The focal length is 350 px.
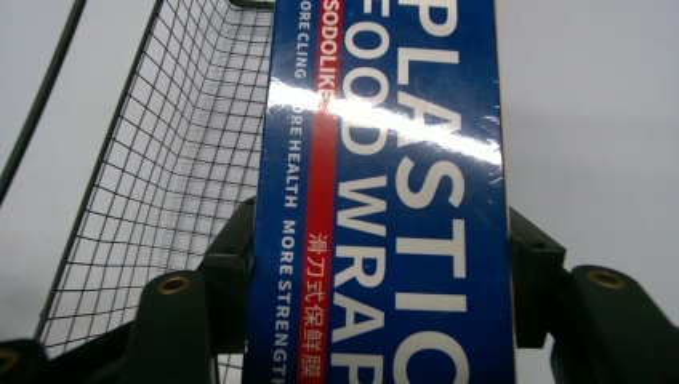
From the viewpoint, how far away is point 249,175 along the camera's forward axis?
0.244 metres

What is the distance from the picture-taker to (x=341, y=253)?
0.061 m

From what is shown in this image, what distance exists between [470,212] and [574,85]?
0.237m

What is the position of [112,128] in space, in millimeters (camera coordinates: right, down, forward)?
(-117, -34, 180)

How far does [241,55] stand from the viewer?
27.0cm

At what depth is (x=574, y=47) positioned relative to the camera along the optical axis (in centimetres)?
24.4

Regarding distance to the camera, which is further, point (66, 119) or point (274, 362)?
point (66, 119)

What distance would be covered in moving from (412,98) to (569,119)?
22.1 centimetres

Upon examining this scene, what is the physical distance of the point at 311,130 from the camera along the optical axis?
0.065 m

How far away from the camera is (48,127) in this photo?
273 mm

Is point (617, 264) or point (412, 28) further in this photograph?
point (617, 264)

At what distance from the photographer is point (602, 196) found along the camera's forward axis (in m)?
0.219

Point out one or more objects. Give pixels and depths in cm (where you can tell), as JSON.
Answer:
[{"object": "basket mesh", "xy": [160, 160]}, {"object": "plastic wrap box", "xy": [385, 199], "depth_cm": 6.2}]

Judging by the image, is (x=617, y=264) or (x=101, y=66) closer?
(x=617, y=264)

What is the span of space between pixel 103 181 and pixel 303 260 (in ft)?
0.852

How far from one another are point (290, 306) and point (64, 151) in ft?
0.966

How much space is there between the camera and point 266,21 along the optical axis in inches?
10.77

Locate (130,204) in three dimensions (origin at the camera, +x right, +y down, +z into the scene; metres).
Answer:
(-0.150, 0.008, 0.250)
